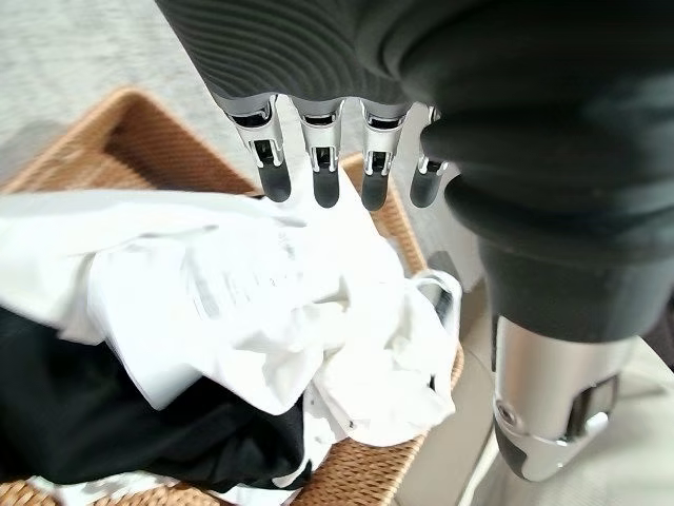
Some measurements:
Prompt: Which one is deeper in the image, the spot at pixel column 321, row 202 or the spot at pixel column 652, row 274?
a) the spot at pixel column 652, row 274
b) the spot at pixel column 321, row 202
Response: b

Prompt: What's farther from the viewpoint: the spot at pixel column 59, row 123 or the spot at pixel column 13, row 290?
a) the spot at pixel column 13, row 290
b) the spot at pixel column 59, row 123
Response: b

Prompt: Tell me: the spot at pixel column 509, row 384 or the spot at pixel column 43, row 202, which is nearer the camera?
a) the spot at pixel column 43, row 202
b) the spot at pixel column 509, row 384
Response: b

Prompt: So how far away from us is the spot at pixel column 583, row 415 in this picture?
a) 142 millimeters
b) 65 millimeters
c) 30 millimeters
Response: b

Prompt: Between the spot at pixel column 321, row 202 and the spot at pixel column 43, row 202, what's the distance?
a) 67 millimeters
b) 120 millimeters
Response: b

